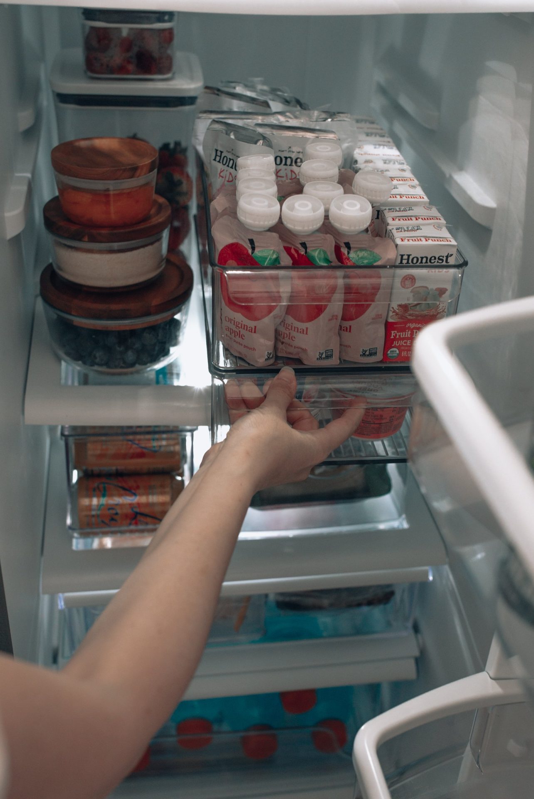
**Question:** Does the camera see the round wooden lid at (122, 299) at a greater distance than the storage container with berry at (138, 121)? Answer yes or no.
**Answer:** no

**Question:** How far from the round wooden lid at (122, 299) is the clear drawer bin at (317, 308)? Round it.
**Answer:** 19 centimetres

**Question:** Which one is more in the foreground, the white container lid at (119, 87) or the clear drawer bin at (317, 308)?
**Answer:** the clear drawer bin

